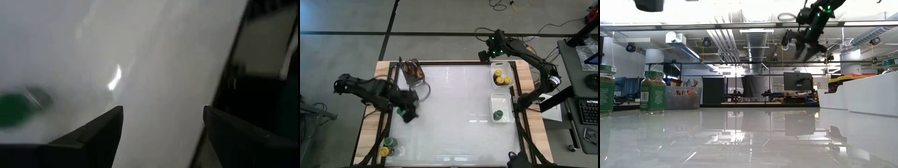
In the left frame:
The green-lidded jar at (14, 109) closer than 0.1m to the fingertips? Write 1 for yes and 0 for no. -> 0
